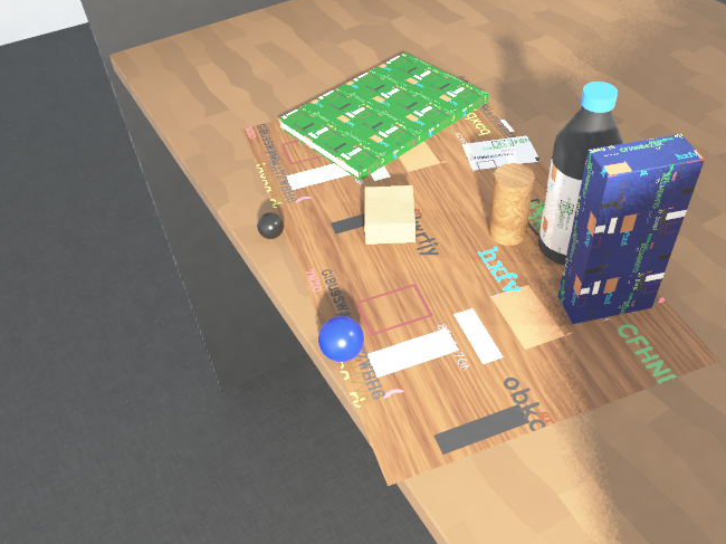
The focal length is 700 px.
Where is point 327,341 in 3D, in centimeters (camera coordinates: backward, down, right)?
(-64.0, 6.3, -3.2)

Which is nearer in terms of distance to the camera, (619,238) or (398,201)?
(619,238)

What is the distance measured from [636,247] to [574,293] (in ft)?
0.242

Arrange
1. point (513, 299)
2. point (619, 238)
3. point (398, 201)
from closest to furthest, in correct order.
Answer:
point (619, 238)
point (513, 299)
point (398, 201)

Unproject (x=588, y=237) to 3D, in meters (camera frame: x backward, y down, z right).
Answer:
(-0.605, -0.030, 0.196)

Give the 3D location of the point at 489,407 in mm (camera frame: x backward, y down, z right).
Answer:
(-622, 120, 112)

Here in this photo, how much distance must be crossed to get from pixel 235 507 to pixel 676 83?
121.4 centimetres

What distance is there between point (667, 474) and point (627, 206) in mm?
222

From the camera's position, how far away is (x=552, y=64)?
1.011m

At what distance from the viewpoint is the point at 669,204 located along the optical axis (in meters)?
0.584

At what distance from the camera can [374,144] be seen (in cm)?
87.8

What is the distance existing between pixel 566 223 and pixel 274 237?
31.3 cm

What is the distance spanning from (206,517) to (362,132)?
102.0 centimetres

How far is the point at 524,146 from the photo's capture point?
0.877 m

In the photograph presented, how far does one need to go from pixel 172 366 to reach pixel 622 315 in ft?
4.541

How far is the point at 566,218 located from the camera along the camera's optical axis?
0.690 m

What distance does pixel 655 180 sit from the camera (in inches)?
22.03

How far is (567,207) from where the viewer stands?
68.0 centimetres

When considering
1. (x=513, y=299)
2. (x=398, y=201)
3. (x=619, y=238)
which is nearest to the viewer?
(x=619, y=238)

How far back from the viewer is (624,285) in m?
0.651

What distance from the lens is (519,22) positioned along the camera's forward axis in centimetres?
110.1

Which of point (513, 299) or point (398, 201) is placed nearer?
point (513, 299)
